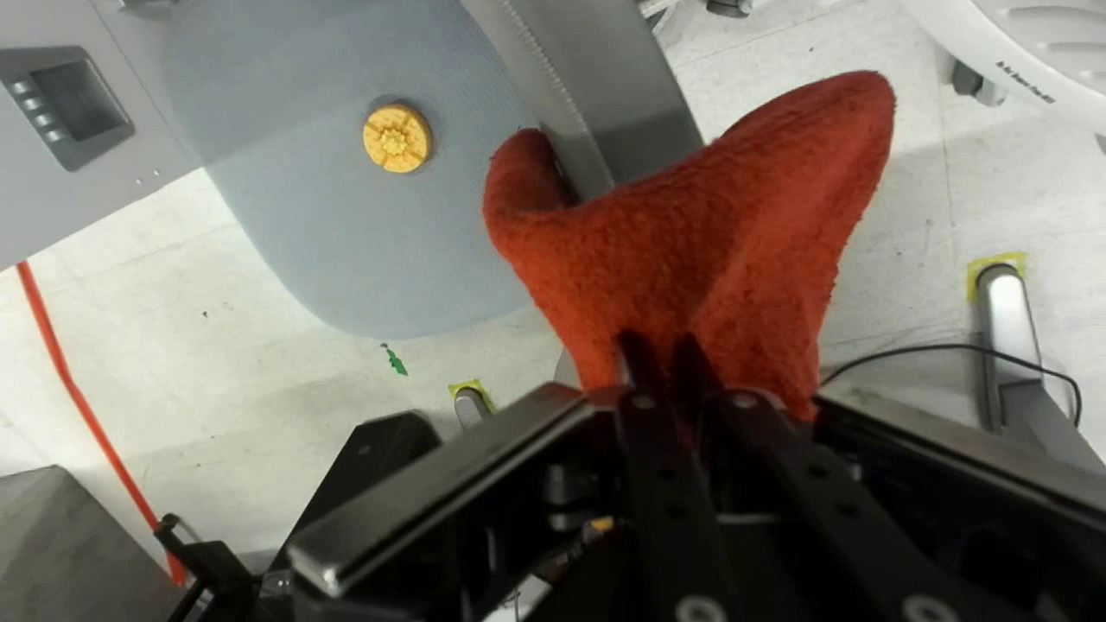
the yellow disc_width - 7.5 centimetres.
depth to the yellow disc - 68.7 centimetres.
